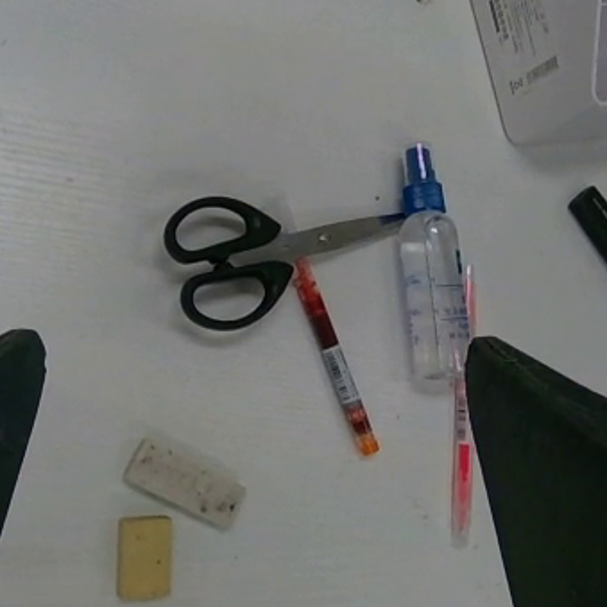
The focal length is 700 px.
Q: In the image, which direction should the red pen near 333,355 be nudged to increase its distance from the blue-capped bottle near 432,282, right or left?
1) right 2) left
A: 2)
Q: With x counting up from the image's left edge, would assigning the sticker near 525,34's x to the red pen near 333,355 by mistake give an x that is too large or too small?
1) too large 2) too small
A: 1)
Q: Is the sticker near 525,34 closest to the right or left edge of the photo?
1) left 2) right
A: 2)
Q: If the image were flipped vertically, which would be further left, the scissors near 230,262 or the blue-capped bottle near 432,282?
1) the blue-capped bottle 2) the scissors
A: 2)
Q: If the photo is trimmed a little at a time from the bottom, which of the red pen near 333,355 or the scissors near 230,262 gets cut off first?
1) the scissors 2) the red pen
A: 2)
